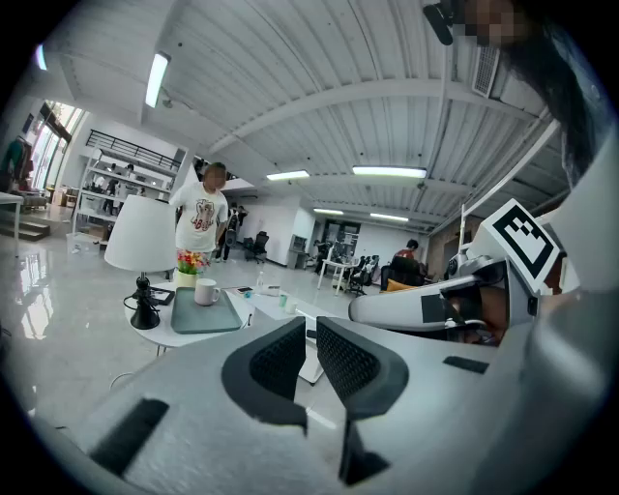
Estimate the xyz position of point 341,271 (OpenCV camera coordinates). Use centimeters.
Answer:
(75.9, 58.2, 327.3)

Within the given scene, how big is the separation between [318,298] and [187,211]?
268.2 centimetres

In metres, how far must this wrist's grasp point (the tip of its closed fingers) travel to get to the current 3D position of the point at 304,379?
1.151

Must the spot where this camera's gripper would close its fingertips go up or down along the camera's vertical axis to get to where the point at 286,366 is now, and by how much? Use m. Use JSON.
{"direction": "down", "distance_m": 0.029}

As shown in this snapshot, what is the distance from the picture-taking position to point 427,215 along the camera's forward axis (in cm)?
380.7

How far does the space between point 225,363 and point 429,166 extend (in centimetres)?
298.7

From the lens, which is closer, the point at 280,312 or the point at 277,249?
the point at 280,312

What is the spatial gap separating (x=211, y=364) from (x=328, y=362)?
0.234ft

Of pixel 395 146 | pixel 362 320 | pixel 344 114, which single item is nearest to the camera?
pixel 362 320

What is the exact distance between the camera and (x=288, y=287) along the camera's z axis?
3.168 metres

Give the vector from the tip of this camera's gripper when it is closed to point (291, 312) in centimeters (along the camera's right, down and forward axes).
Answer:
(-14.6, 48.9, 100.7)

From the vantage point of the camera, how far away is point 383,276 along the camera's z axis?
153.0 centimetres

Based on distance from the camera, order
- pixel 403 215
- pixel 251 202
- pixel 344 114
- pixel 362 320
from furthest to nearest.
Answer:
pixel 251 202 > pixel 403 215 > pixel 344 114 > pixel 362 320

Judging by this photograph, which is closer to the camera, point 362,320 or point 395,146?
point 362,320

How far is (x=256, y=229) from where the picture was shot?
5.619m

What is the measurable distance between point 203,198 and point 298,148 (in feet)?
7.546

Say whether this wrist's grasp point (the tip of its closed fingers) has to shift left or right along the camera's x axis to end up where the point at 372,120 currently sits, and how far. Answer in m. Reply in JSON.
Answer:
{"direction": "right", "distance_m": 0.860}

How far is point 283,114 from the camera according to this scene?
1.652 m

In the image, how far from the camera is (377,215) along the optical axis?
4.415 metres

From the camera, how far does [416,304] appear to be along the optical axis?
89mm

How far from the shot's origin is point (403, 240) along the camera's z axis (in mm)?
4639

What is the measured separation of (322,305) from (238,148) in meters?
3.899

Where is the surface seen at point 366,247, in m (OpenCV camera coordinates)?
(2.033, 0.076, 4.989)

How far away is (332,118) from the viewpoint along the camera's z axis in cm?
169.5

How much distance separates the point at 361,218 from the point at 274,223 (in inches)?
126.74

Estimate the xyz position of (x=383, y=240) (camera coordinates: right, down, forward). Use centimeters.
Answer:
(263.7, -19.8, 483.5)

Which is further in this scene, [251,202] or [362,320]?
[251,202]
